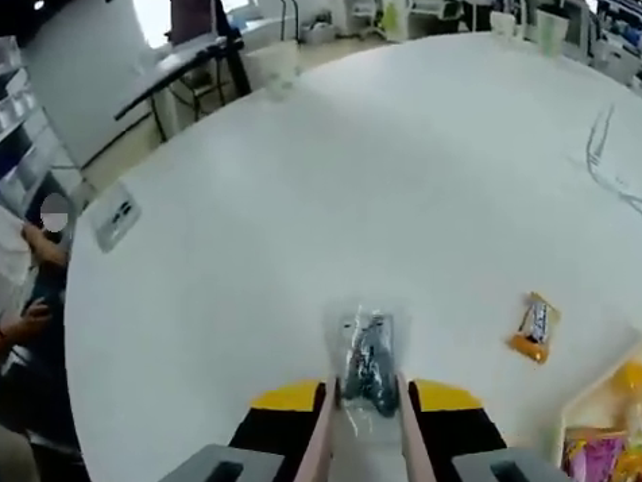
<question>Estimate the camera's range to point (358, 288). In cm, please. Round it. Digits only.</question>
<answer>18</answer>
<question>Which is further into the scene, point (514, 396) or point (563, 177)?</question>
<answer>point (563, 177)</answer>
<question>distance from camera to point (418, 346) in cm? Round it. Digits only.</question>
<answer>15</answer>
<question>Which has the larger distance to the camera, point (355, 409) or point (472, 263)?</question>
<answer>point (472, 263)</answer>
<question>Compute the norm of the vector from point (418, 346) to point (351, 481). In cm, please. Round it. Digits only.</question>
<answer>9</answer>
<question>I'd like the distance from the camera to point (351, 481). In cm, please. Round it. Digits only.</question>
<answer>11</answer>
